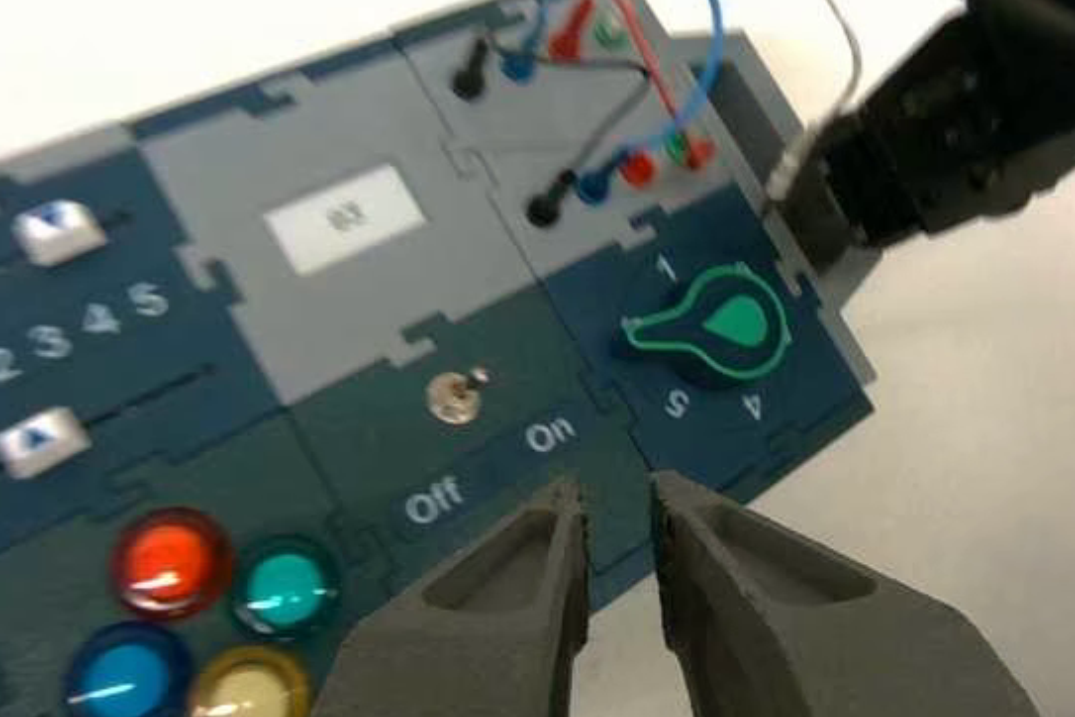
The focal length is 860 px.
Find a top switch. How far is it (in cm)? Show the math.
Pixel: (60, 232)
Edges: (22, 246), (93, 216)
Span in pixels = sqrt((93 - 22)^2 + (246 - 216)^2) = 77 px
True span: about 2.1 cm
Depth = focal length * true span / span in pixels = 860 * 2.1 / 77 = 23.5 cm
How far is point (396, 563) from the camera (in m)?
0.272
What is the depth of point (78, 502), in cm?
24.7
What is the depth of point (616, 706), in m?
0.370
